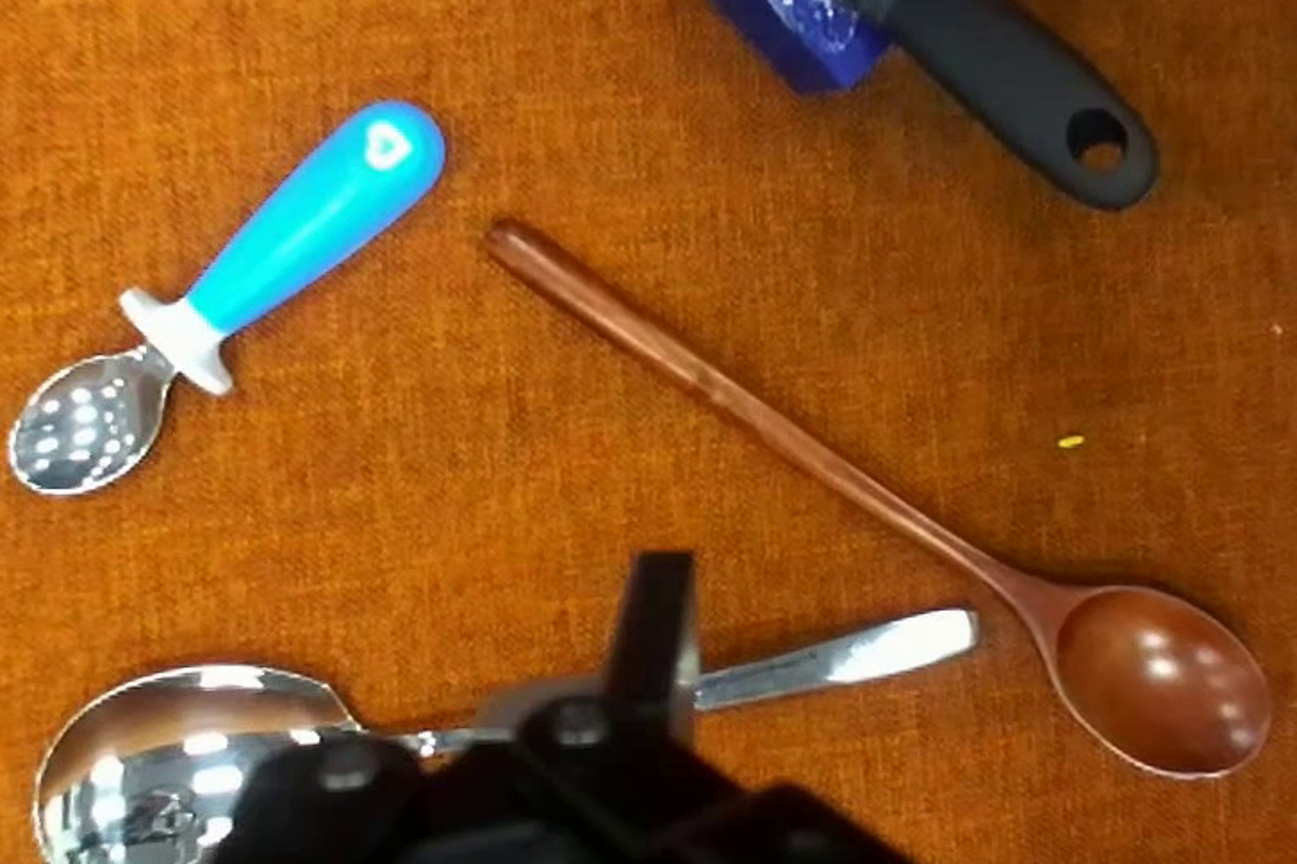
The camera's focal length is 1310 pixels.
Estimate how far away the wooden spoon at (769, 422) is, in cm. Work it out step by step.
Actual size: about 23.2 cm
Edges: (487, 234), (1259, 749)
Size in the image = sqrt((1259 - 487)^2 + (749 - 234)^2) = 928 px
Depth = focal length * actual size / size in the image = 1310 * 23.2 / 928 = 32.8 cm
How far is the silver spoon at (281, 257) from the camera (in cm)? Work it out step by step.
Actual size: about 12.8 cm
Edges: (12, 472), (439, 132)
Size in the image = sqrt((439 - 12)^2 + (472 - 132)^2) = 546 px
Depth = focal length * actual size / size in the image = 1310 * 12.8 / 546 = 30.7 cm
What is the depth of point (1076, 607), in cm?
33.4
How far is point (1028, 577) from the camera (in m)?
0.33
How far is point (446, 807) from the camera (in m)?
0.11
